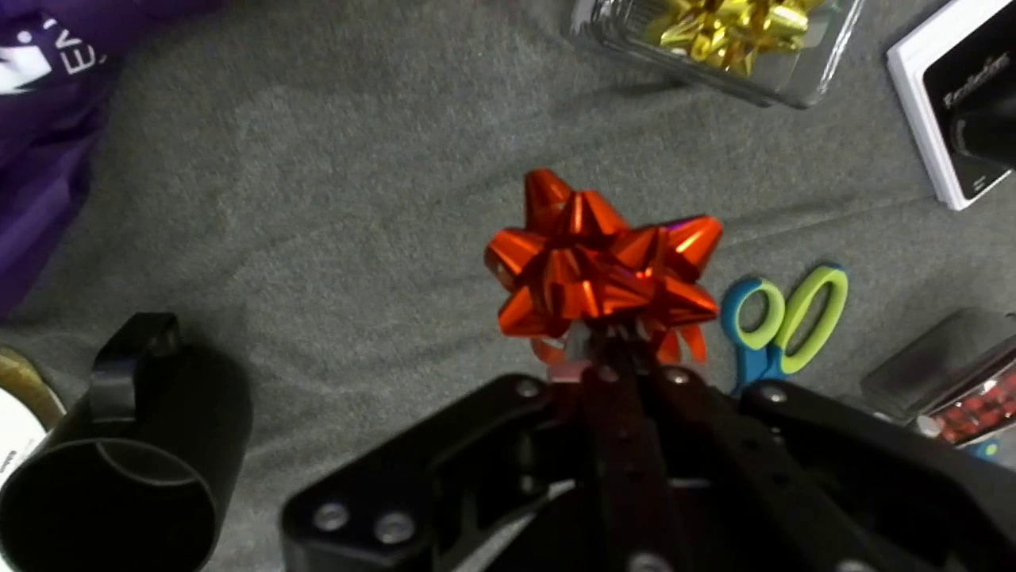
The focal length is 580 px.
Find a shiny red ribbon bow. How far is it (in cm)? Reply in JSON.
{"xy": [583, 268], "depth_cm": 14.8}
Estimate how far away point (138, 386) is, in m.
0.245
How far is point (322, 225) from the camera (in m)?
0.321
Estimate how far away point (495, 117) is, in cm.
32.2
